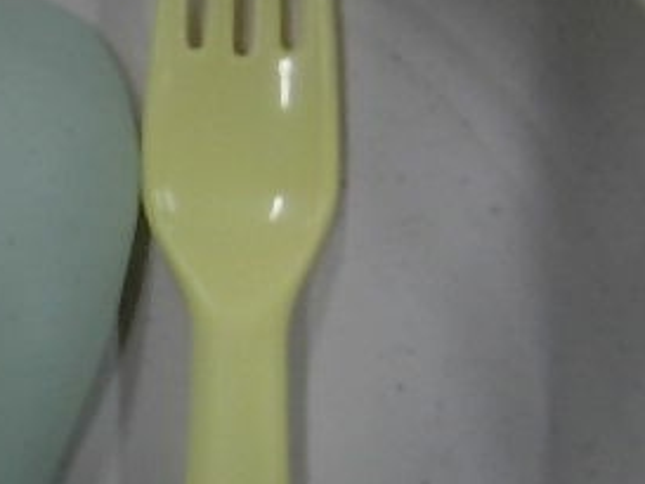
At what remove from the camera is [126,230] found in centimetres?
13.5

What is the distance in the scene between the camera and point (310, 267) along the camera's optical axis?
0.460ft

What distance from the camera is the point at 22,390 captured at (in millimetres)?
127

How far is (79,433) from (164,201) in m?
0.035

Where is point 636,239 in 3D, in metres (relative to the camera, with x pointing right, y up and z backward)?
(0.038, 0.000, -0.143)

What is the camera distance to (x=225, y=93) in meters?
0.138

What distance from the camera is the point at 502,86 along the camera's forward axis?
14.5 centimetres

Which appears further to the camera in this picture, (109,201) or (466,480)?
(466,480)

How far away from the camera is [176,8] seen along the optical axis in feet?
0.450

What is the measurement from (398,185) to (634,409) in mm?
42

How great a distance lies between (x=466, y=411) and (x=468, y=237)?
2.4 centimetres

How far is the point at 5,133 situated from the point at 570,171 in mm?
70

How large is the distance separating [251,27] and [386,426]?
56 mm

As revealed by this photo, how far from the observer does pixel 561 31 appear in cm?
13.9

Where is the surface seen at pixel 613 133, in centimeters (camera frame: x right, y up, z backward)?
(3.5, 1.3, -14.1)

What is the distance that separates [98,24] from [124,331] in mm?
40

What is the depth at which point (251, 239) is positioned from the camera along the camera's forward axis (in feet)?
0.450

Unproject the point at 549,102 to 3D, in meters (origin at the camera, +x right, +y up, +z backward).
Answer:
(0.028, 0.017, -0.144)

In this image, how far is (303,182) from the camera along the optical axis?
0.457ft
